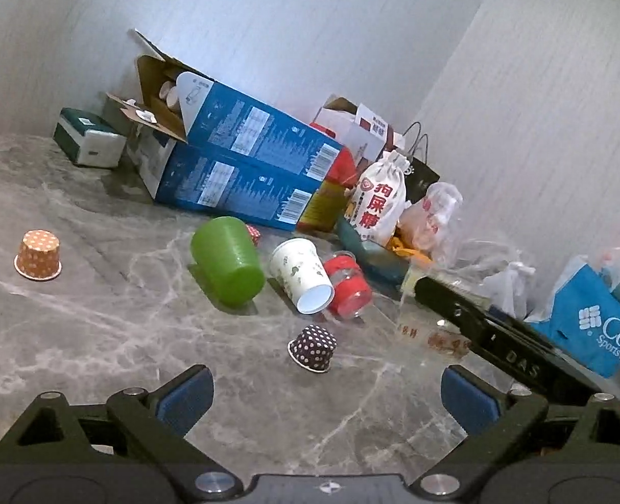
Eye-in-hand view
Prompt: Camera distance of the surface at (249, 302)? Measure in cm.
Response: 44 cm

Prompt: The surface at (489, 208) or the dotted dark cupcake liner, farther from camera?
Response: the surface at (489, 208)

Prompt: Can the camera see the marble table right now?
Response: yes

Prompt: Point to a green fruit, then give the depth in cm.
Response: I can't answer that: there isn't a green fruit in the photo.

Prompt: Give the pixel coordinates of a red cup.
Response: (350, 285)

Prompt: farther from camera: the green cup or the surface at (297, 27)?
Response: the surface at (297, 27)

